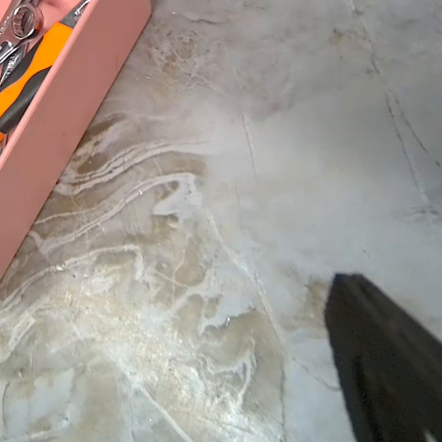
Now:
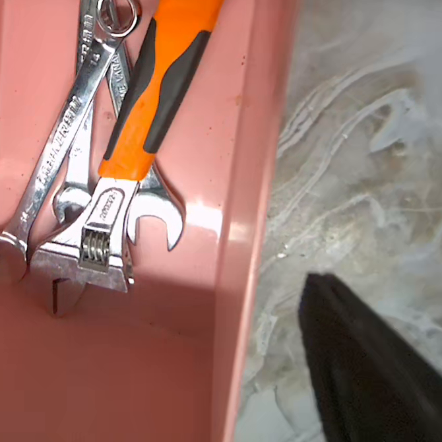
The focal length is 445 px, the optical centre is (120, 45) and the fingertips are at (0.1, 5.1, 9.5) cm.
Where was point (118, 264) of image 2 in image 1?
out of view
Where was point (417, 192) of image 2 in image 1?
[172, 263]
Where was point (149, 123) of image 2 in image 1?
[6, 108]
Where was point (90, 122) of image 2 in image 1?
out of view
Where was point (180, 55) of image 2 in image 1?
[47, 67]
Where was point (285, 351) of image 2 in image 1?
[28, 355]
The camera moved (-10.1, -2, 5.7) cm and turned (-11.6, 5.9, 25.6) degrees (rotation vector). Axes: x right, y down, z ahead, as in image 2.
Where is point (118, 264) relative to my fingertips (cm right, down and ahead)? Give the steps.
Match in image 1: out of view, so can't triangulate
Depth by eye ≈ 22.7 cm
Right of the camera ≈ -0.1 cm
Down from the camera ≈ 10.4 cm
From the fingertips = (right, down, depth) - fingertips = (-0.1, 10.4, 22.7) - (0.1, 5.1, 9.5) = (-0.2, 5.3, 13.2) cm
If I closed now, would that point be between the fingertips? no
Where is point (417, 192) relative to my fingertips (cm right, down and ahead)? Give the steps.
Match in image 1: (172, 263)
Lens distortion: small
With the camera's turn undone = (172, 263) rotated by (11.6, -5.9, -25.6) degrees = (188, 131)
Disparity in x = 188 - 417 = -229 px
Pixels from centre = 188 - 120 = 68 px
Depth = (focal length × move right - pixels from centre × move ahead) / disparity = (445 × (-10.1) - 68 × 5.7) / (-229) = (-4494.5 - 387.6) / (-229) = -4882.1 / (-229) = 21.3 cm
Right of the camera ≈ 14.3 cm
Down from the camera ≈ 6.6 cm
From the fingertips = (right, down, depth) - fingertips = (14.3, 6.6, 21.3) - (0.1, 5.1, 9.5) = (14.2, 1.5, 11.8) cm
If I closed now, would that point be between the fingertips? no
